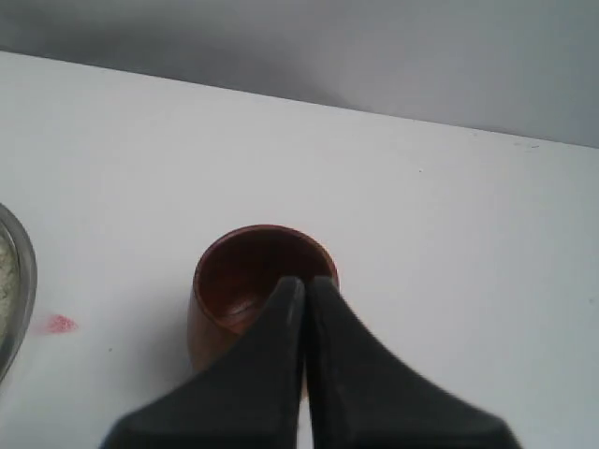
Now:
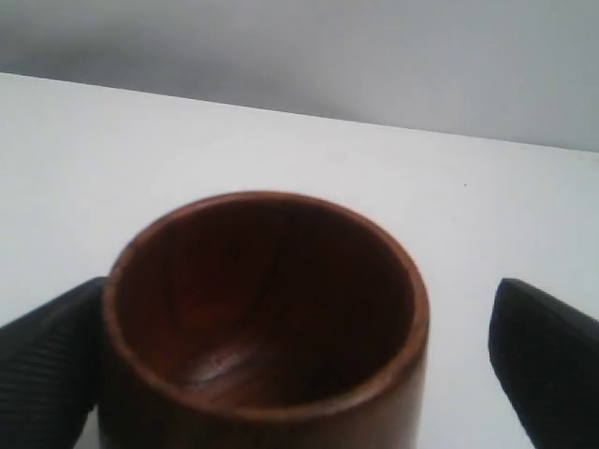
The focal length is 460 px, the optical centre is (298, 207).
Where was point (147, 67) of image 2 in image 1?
[171, 53]
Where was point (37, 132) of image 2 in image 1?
[94, 125]
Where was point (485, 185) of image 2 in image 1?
[437, 172]
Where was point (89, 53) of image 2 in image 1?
[122, 39]
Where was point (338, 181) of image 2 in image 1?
[322, 170]
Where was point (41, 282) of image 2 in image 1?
[120, 253]
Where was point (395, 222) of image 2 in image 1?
[361, 206]
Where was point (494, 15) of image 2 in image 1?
[459, 28]
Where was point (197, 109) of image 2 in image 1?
[215, 98]
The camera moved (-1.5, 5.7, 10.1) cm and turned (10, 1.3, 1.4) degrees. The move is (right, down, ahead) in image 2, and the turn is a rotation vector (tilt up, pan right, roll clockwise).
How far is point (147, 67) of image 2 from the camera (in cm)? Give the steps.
In image 1: (171, 53)
Lens distortion: small
Without the rotation = (171, 53) rotated by (-10, -1.3, -1.4) degrees = (162, 141)
Parallax in y = 141 − 67 = 74 px
Pixels from centre = 141 − 207 = -66 px
Depth = (focal length × move down − pixels from centre × move ahead) ÷ parallax = (460 × 5.7 − (-66) × 10.1) ÷ 74 = (2622 − (-666.6)) ÷ 74 = 3288.6 ÷ 74 = 44.4 cm
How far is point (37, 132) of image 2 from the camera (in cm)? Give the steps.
In image 1: (94, 125)
Lens distortion: small
Without the rotation = (94, 125) rotated by (-10, -1.3, -1.4) degrees = (84, 211)
Parallax in y = 211 − 132 = 79 px
Pixels from centre = 211 − 207 = 4 px
Depth = (focal length × move down − pixels from centre × move ahead) ÷ parallax = (460 × 5.7 − 4 × 10.1) ÷ 79 = (2622 − 40.4) ÷ 79 = 2581.6 ÷ 79 = 32.7 cm
